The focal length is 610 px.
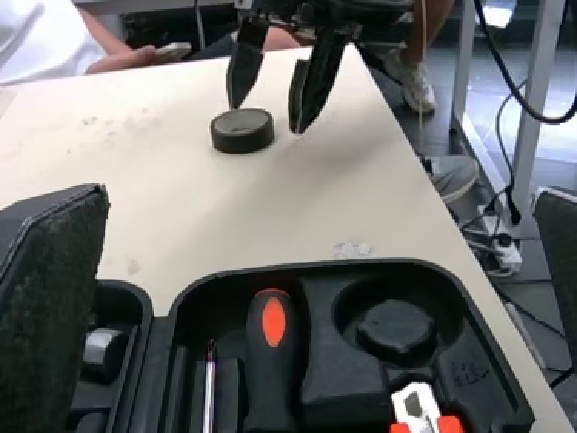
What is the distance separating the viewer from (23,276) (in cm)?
6.7

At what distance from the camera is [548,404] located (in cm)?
29.0

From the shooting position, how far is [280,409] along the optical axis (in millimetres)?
236

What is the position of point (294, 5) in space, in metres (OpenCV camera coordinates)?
(0.004, -0.144, 0.420)

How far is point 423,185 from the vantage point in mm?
445

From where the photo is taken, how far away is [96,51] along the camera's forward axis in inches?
41.49

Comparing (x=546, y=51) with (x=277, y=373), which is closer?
(x=277, y=373)

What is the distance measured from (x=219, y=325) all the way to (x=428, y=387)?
0.350 feet

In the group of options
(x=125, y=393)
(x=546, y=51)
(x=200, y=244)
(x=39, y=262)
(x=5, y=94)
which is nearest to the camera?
(x=39, y=262)

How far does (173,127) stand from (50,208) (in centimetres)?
50.4

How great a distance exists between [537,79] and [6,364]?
1.406 metres

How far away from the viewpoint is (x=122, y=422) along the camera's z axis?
235 mm

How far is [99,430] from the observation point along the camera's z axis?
232 millimetres

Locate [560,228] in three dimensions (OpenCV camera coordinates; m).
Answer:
(0.042, 0.002, 0.092)

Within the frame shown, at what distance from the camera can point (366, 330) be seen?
0.279m

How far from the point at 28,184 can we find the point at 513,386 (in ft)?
1.373

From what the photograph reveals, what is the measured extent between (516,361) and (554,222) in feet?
0.802

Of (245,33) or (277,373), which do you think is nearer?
(277,373)

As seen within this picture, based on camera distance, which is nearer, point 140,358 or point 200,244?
point 140,358

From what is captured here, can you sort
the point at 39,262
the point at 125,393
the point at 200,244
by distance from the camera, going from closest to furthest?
the point at 39,262 < the point at 125,393 < the point at 200,244

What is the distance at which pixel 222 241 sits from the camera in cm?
40.2

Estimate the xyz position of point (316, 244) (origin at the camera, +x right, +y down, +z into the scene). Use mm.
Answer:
(18, 18, 390)
